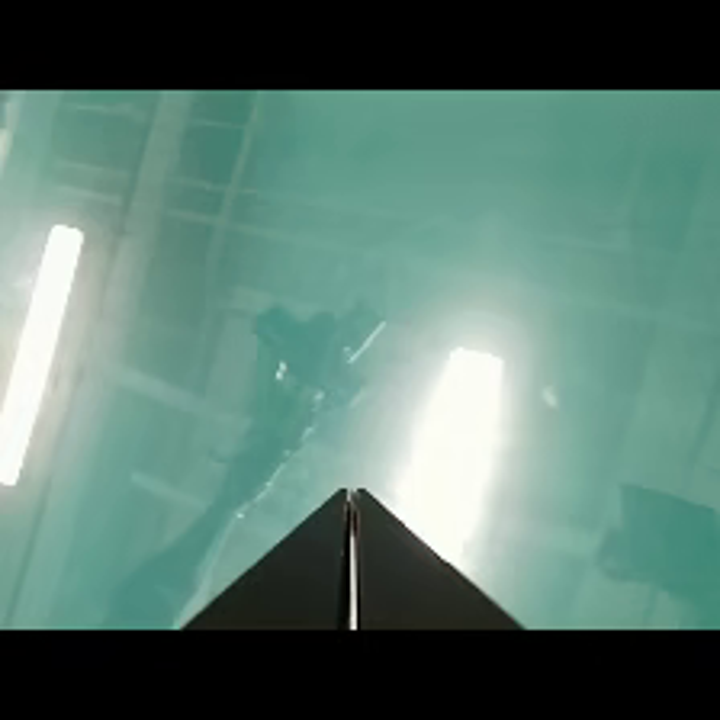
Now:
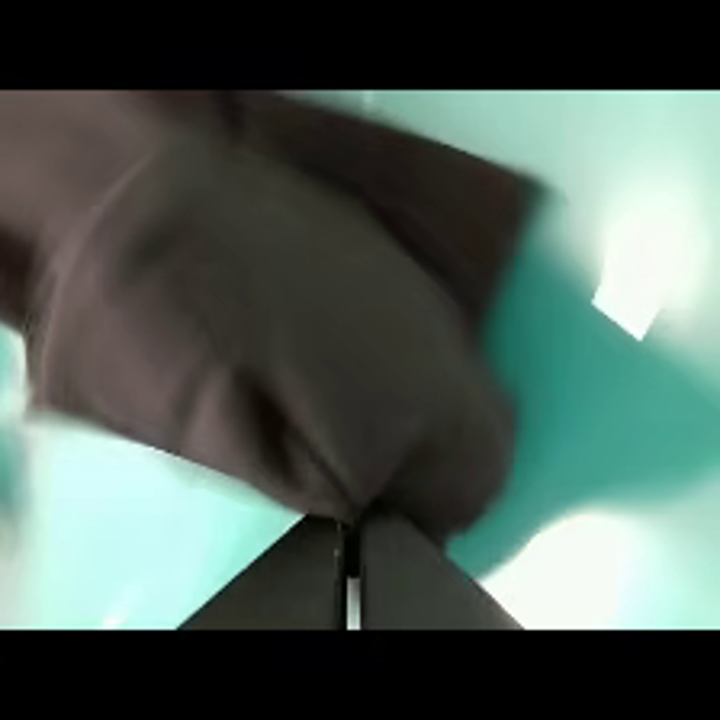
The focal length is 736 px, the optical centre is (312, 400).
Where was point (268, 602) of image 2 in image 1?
on the gripper
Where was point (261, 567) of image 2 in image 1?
on the gripper
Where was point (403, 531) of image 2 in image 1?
on the gripper
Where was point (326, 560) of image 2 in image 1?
on the gripper
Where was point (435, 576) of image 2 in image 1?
on the gripper
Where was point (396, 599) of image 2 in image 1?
on the gripper
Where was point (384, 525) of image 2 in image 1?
on the gripper
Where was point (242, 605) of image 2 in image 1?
on the gripper
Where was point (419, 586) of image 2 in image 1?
on the gripper
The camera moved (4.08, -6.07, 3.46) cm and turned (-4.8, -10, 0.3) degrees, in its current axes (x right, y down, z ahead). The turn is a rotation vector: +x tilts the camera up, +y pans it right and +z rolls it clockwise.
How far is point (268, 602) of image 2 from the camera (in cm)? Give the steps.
In image 1: it moves with the camera, so can't triangulate
Depth ~ 11.1 cm
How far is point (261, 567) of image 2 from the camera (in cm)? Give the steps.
In image 1: it moves with the camera, so can't triangulate
Depth ~ 12.5 cm
